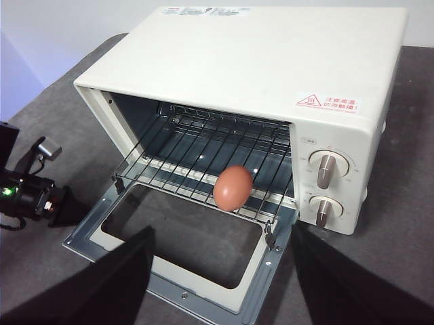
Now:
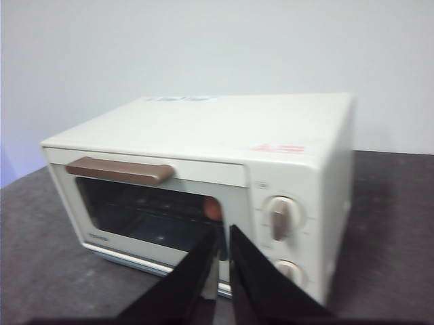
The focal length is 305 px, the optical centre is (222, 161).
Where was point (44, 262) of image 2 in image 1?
[98, 179]
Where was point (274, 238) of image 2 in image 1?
[319, 186]
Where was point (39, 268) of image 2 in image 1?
[96, 185]
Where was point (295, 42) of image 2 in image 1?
out of view
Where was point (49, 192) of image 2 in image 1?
[80, 105]
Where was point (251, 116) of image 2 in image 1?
[293, 44]
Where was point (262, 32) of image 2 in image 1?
out of view
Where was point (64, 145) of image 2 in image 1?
[101, 86]
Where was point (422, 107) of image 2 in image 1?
out of view
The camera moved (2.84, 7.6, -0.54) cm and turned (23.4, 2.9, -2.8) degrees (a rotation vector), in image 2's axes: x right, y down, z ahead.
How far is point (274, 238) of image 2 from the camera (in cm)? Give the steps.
Match in image 1: (319, 186)
Lens distortion: small
With the camera's turn undone = (319, 186) rotated by (-23.4, -2.9, 2.8) degrees = (309, 327)
Parallax in y = 327 − 238 = 89 px
Pixels from centre = 327 − 161 = 166 px
Depth = (focal length × move down − pixels from centre × move ahead) / parallax = (305 × 7.6 − 166 × (-0.54)) / 89 = (2318 − (-89.64)) / 89 = 2407.64 / 89 = 27.1 cm
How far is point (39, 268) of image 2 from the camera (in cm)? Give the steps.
Match in image 1: (96, 185)
Lens distortion: small
With the camera's turn undone = (96, 185) rotated by (-23.4, -2.9, 2.8) degrees = (56, 317)
Parallax in y = 317 − 268 = 49 px
Pixels from centre = 317 − 161 = 156 px
Depth = (focal length × move down − pixels from centre × move ahead) / parallax = (305 × 7.6 − 156 × (-0.54)) / 49 = (2318 − (-84.24)) / 49 = 2402.24 / 49 = 49.0 cm
